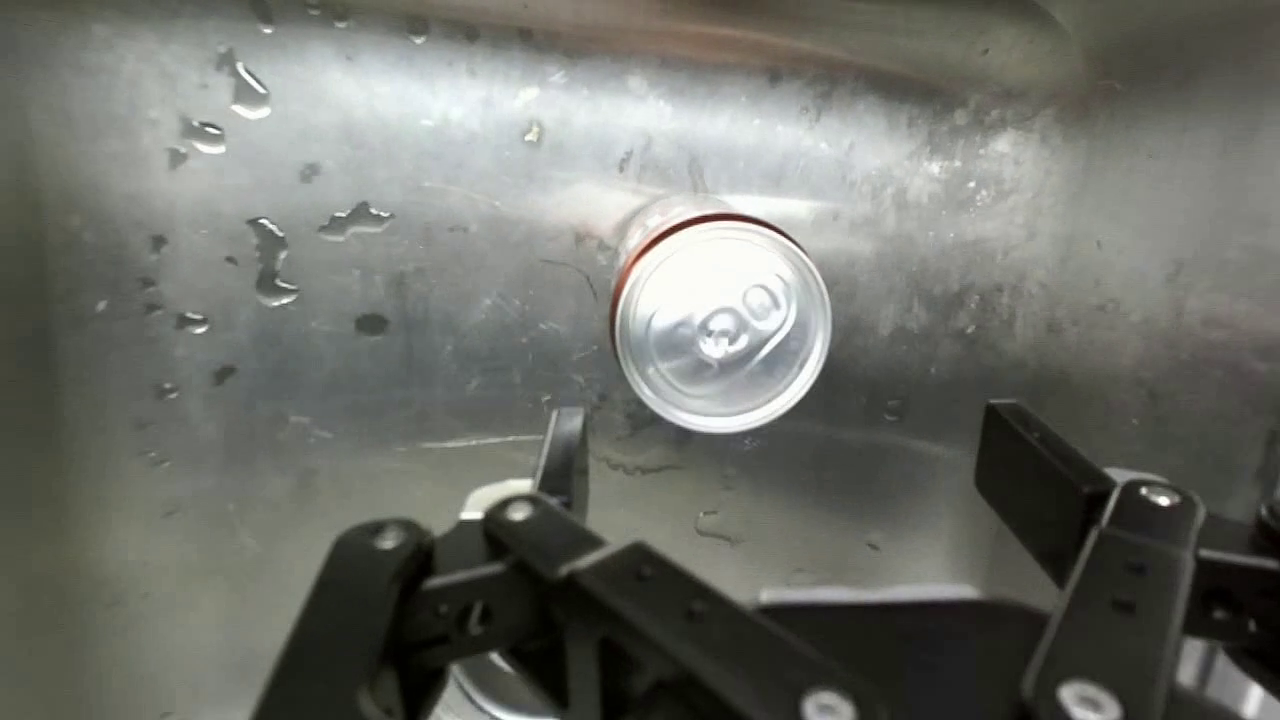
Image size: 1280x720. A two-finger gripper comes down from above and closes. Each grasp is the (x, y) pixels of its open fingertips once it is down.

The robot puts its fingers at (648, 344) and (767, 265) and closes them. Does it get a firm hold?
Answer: No

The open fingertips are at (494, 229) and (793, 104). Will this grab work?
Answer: No

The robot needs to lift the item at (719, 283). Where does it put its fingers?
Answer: [[596, 376], [822, 231]]

